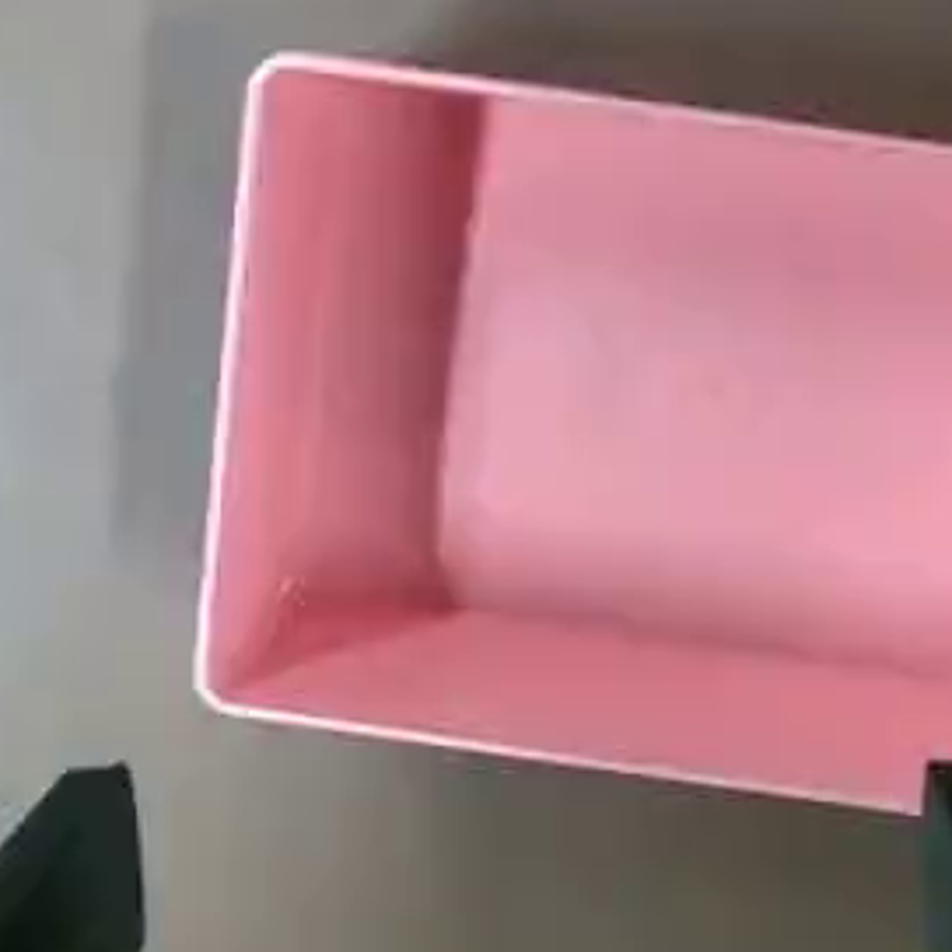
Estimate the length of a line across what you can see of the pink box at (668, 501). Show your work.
Real span ≈ 25.8 cm
Edges: (630, 772), (724, 117)
Apparent span = sqrt((724 - 630)^2 + (772 - 117)^2) = 662 px
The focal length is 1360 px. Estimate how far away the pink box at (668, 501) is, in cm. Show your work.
Depth = focal length * real span / apparent span = 1360 * 25.8 / 662 = 53.0 cm
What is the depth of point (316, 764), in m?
0.61
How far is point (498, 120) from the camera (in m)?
0.56
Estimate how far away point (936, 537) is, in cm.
57.9
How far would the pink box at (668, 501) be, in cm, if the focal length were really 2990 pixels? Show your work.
Depth = focal length * real span / apparent span = 2990 * 25.8 / 662 = 116.5 cm
